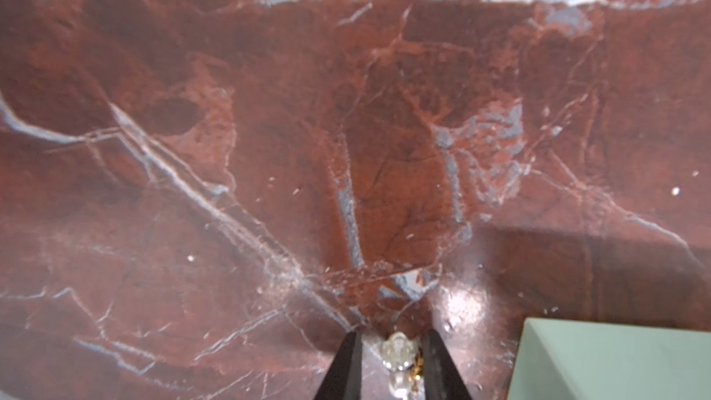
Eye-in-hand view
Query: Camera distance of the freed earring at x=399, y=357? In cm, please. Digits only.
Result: 9.3
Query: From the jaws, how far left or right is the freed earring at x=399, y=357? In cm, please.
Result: right: 0.2
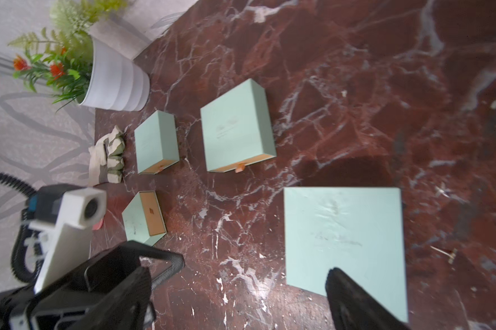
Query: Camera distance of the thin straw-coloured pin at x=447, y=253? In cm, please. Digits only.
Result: 15.1
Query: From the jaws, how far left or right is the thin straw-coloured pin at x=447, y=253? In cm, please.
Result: right: 16.8
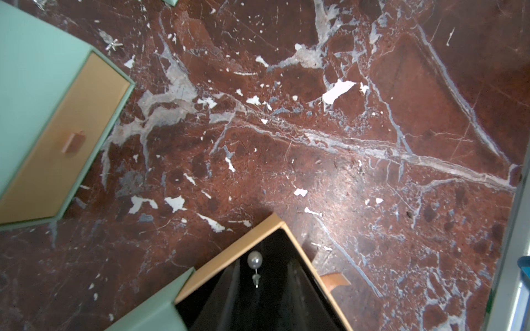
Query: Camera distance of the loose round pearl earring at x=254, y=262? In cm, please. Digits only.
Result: 9.6
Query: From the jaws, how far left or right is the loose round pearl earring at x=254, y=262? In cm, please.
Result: left: 0.5
